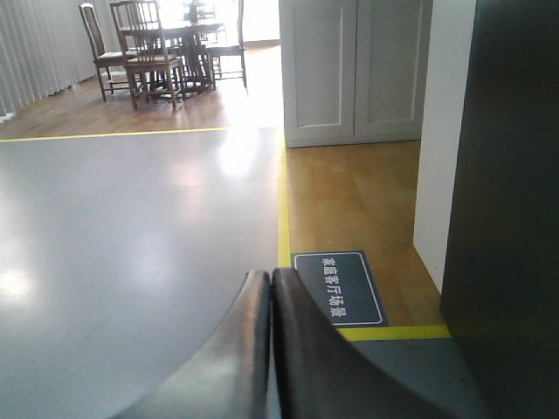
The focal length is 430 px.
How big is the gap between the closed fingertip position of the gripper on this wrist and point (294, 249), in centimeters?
168.5

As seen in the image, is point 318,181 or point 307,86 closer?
point 318,181

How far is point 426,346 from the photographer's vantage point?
1261 mm

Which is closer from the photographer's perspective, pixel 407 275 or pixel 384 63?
pixel 407 275

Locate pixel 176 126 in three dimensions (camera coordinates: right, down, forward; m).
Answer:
(-0.796, -0.543, 3.668)

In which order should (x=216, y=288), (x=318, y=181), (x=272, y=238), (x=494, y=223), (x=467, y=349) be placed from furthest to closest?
(x=318, y=181)
(x=272, y=238)
(x=216, y=288)
(x=467, y=349)
(x=494, y=223)

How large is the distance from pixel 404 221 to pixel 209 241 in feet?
2.863

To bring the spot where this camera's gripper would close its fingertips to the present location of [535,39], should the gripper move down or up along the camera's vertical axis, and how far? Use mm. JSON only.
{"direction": "up", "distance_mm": 297}

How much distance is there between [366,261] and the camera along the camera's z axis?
1671 millimetres

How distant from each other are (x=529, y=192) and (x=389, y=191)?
139.0cm

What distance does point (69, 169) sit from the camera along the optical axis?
9.514ft

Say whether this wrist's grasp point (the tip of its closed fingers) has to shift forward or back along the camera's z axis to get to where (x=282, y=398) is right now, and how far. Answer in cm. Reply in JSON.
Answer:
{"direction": "back", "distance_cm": 2.8}

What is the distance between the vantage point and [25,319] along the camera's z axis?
1546 mm

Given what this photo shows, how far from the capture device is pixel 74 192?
2.540 m

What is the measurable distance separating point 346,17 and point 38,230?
80.97 inches

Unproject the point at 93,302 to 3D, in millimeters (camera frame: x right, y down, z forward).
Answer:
(-650, 415, 1595)

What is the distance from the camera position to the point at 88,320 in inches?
59.27

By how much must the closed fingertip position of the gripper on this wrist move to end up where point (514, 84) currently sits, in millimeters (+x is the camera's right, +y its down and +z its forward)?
(474, -236, 725)

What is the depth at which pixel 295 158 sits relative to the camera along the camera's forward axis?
8.946 feet

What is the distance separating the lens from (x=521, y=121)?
831mm

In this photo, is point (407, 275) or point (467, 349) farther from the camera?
point (407, 275)

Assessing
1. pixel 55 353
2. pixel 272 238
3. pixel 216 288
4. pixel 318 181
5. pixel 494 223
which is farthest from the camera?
pixel 318 181

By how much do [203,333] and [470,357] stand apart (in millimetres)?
781

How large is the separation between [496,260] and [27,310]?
154.8cm

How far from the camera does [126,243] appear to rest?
76.92 inches

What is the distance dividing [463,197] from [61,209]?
2041 mm

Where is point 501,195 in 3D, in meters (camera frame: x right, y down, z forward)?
(0.490, 0.013, 0.923)
